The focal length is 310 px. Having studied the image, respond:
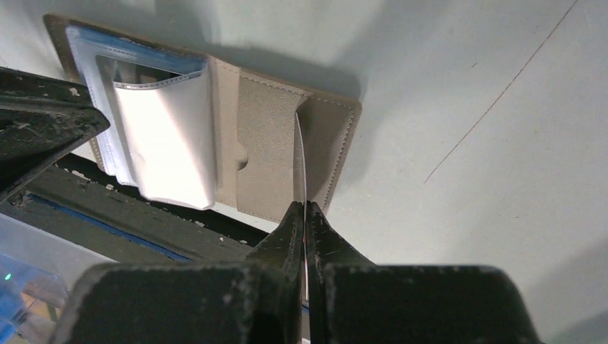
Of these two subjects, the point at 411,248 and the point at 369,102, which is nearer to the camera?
the point at 369,102

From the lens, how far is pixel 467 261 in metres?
0.190

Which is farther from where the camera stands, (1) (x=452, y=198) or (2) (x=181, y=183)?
(2) (x=181, y=183)

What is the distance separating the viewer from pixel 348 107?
0.474ft

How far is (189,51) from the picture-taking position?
0.146m

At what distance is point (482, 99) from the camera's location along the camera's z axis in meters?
0.127

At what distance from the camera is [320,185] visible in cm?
17.6

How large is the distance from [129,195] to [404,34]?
224 mm

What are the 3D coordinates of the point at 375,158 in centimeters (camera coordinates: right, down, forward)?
(3.6, -0.8, 16.0)

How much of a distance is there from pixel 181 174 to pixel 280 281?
155 mm

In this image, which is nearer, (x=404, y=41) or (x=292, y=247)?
(x=292, y=247)

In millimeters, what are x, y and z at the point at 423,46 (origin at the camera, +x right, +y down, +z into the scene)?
(46, -50, 121)

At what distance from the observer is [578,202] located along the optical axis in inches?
5.73

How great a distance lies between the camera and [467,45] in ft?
0.381

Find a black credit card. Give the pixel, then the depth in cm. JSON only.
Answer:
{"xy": [305, 179], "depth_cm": 17.4}

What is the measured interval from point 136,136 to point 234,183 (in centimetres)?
6.1

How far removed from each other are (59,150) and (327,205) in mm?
139

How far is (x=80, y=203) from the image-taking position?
0.869 ft
